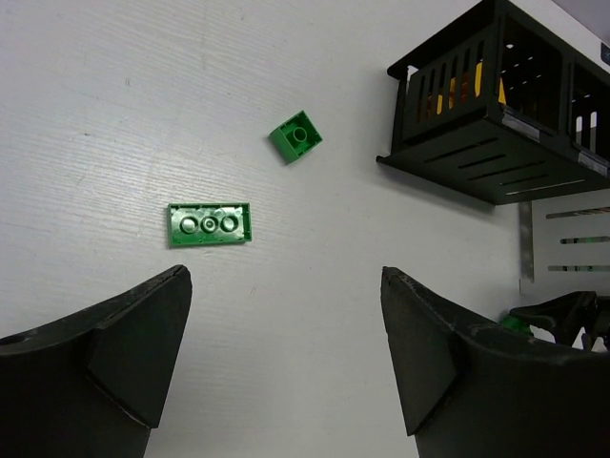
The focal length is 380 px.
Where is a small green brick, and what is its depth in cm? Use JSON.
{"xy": [295, 137], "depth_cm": 32.1}
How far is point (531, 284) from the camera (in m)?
0.455
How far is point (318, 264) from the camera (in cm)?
34.5
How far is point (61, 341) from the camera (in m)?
0.074
